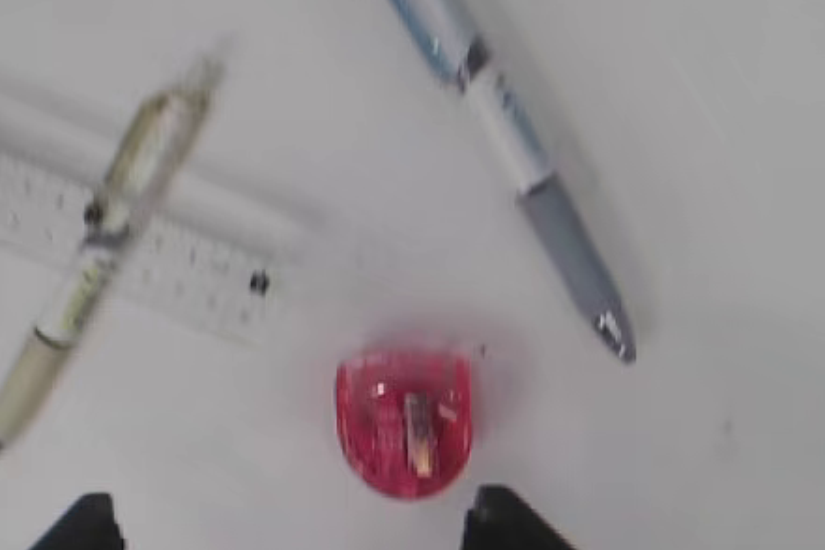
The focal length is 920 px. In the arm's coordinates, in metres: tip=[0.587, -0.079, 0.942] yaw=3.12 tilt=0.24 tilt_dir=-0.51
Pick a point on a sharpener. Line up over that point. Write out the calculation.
Sharpener: pixel (408, 421)
Where the gripper would land: (385, 260)
Offset right in the picture ≈ 0.009 m
Offset up in the picture ≈ -0.041 m
Picture right, in the arm's axes = (cos(yaw), sin(yaw)) = (cos(3.12), sin(3.12)) = (-1.000, 0.022)
Picture up, in the arm's axes = (-sin(yaw), cos(yaw)) = (-0.022, -1.000)
Move = offset right × picture right + offset up × picture up = 0.009 × (-1.000, 0.022) + (-0.041) × (-0.022, -1.000) = (-0.008, 0.041) m
Goal = tip + move = (0.587, -0.079) + (-0.008, 0.041) = (0.579, -0.038) m
Length of the move = √((-0.008)² + 0.041²) = 0.042 m
Lined up already (within 0.02 m)? 0.042 ≥ 0.02, so no
